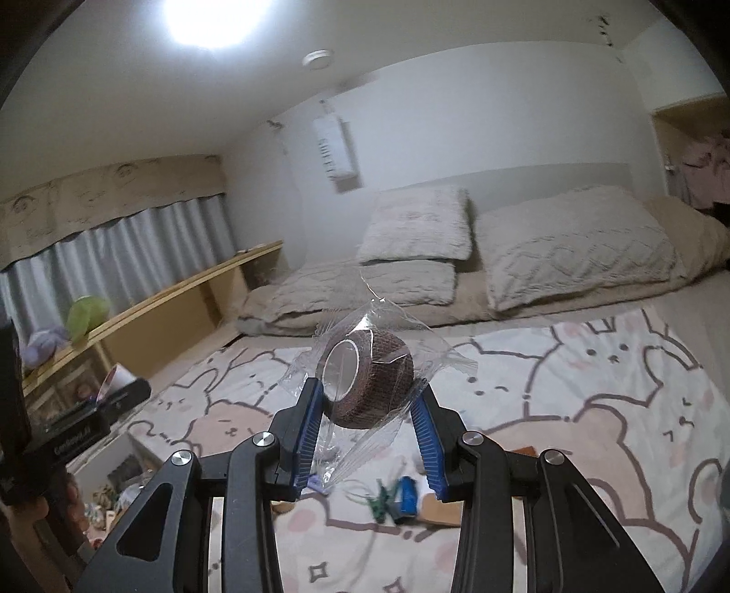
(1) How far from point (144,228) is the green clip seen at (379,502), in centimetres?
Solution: Roughly 135.3 centimetres in a straight line.
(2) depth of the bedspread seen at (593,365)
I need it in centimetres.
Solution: I'd say 41.1 centimetres.
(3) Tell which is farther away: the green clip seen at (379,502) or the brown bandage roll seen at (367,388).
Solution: The more distant is the green clip.
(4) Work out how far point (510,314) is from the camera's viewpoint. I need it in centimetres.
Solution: I'd say 70.3 centimetres.
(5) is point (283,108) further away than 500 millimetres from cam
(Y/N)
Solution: Y.
